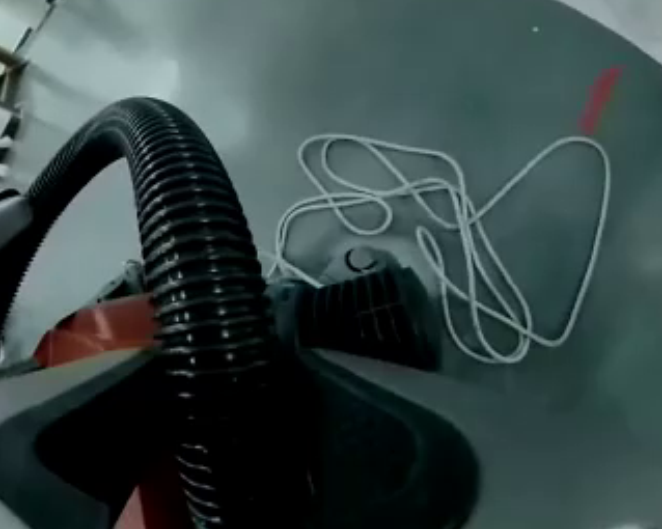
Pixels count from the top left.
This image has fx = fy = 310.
is the camera less than 70 centimetres away from the spot at pixel (3, 73)
No
is the camera less than 43 centimetres away from the spot at pixel (299, 73)
No
is the camera less than 210 centimetres away from the spot at pixel (138, 7)
Yes
is the camera less than 50 centimetres away from the spot at pixel (88, 233)
No
